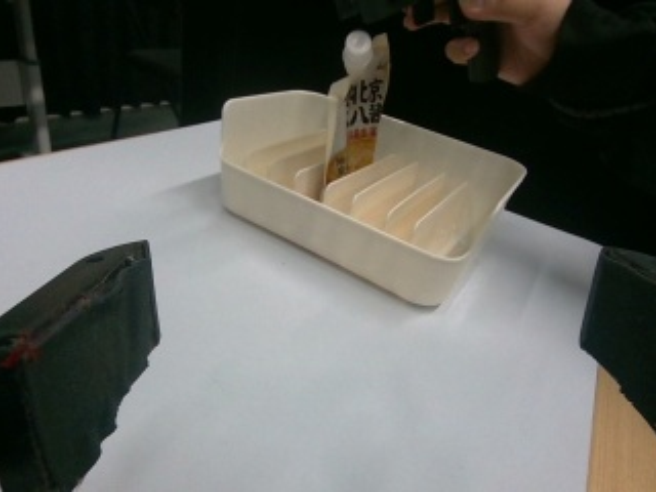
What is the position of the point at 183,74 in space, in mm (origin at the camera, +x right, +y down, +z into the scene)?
(-483, -573, 1484)

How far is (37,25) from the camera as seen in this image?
6.257ft

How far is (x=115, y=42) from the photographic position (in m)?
2.164

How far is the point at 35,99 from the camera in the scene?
1515 millimetres

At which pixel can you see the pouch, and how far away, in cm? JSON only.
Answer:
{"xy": [359, 113], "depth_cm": 36.1}

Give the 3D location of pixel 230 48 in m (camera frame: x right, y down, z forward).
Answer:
(-0.284, -0.578, 1.297)

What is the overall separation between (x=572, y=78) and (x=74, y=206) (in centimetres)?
40.2

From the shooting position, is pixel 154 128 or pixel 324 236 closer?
pixel 324 236

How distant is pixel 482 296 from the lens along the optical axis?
1.182 feet

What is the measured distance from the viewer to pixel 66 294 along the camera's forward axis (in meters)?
0.068

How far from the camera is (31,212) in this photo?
0.341 meters

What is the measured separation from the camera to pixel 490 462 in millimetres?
227

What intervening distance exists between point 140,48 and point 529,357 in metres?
2.492

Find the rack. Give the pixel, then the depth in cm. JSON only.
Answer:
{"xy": [376, 247], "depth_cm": 31.6}

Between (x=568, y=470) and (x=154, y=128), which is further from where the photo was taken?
(x=154, y=128)

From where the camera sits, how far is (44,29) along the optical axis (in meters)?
1.929

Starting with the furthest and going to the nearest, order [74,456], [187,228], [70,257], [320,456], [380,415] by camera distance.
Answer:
[187,228] > [70,257] > [380,415] > [320,456] > [74,456]

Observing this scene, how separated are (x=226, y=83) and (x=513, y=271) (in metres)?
1.191

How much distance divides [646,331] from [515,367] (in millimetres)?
237
